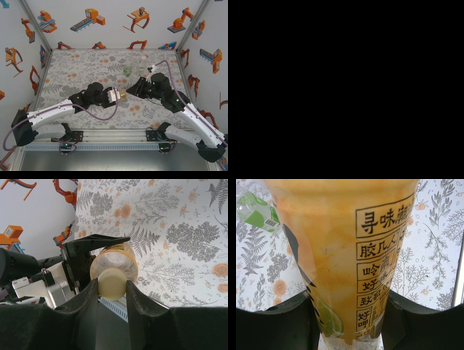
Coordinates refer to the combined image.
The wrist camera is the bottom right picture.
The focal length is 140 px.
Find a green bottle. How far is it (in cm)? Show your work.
Pixel: (254, 209)
Endpoints: (251, 224), (262, 199)
Size in pixels = √((262 − 251)² + (224 − 199)²) = 27 px
Actual size ≈ 6.1 cm
Distance = focal length × actual size ÷ size in pixels = 140 × 6.1 ÷ 27 = 31.6 cm
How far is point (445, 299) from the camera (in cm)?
25.1
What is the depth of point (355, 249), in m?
0.05
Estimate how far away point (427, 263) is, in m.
0.27
